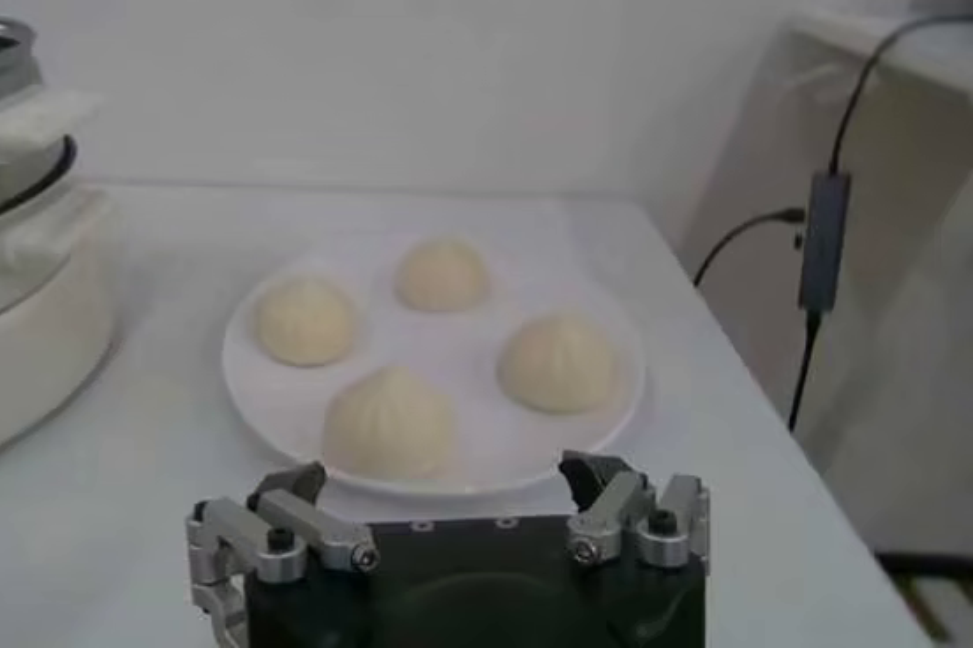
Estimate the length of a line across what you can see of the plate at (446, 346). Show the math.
Physical size ≈ 30.7 cm
Edge pixels: (222, 357), (643, 375)
Apparent size = √((643 − 222)² + (375 − 357)²) = 421 px
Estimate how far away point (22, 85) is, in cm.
32.2
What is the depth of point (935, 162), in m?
0.574
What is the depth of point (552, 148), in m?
0.689
